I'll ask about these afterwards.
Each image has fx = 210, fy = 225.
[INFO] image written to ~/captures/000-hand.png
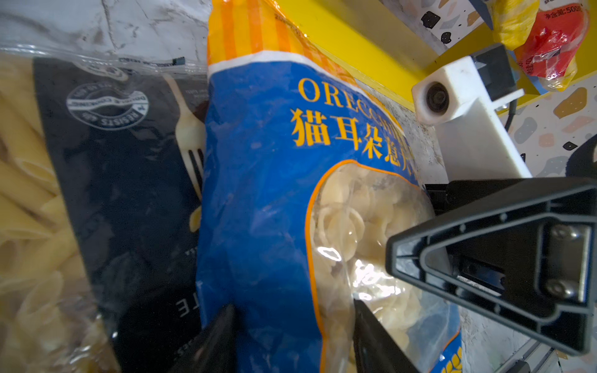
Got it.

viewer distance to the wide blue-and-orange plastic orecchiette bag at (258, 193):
3.1 inches.
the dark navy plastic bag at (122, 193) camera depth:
3.6 inches.
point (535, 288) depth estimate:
3.5 inches.
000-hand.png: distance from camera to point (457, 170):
5.8 inches.
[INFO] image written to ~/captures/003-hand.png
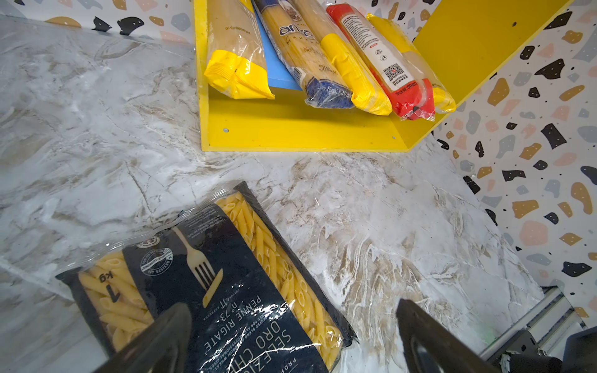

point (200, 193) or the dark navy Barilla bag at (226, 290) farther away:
Point (200, 193).
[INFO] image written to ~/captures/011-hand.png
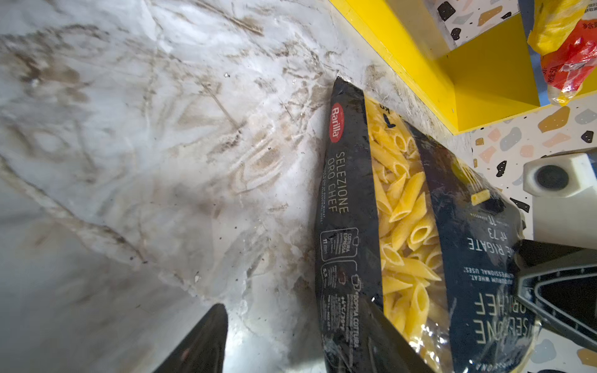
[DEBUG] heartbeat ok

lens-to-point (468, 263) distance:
5.8 inches.
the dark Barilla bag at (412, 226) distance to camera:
5.7 inches.
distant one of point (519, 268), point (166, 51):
Point (519, 268).
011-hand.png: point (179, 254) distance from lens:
4.6 inches.
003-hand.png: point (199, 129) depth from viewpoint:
14.9 inches.
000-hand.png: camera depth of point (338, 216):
3.5 inches.
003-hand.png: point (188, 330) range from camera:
3.6 inches.
